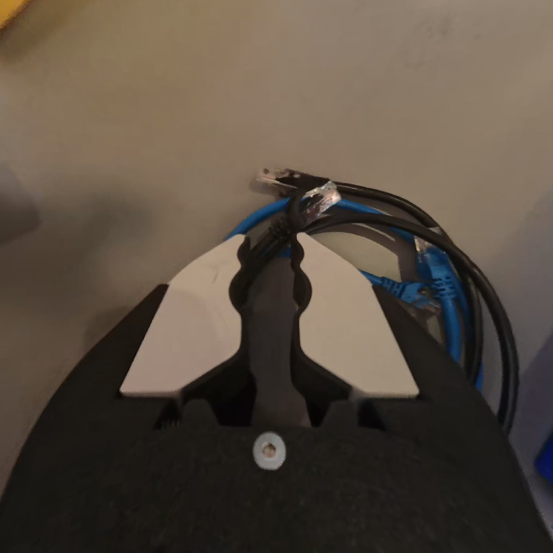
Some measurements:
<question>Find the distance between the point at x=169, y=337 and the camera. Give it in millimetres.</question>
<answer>76 millimetres.</answer>
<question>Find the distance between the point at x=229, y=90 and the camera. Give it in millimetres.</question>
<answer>166 millimetres.</answer>
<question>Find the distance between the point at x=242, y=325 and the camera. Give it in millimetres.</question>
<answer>80 millimetres.</answer>
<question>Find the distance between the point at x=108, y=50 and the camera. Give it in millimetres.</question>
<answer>164 millimetres.</answer>
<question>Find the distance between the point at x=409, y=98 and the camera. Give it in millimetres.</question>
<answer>170 millimetres.</answer>
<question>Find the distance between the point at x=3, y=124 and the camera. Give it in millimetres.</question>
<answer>160 millimetres.</answer>
